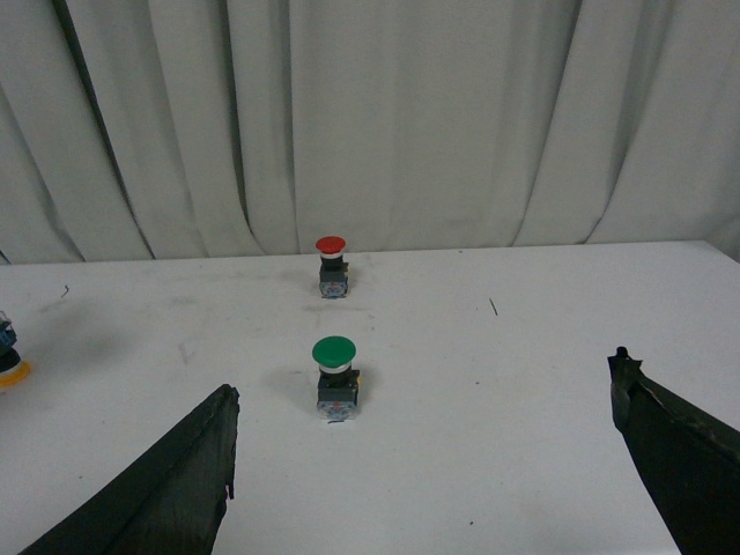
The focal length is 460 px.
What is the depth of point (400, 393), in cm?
46.3
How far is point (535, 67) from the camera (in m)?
0.582
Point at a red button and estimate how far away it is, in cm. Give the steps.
Position in the image: (330, 245)
Endpoints: (316, 245), (345, 245)
Apparent size = 345 - 316 = 29 px
Real size ~ 3.7 cm
Depth = focal length * real size / apparent size = 460 * 3.7 / 29 = 58.7 cm
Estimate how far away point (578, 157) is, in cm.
63.8
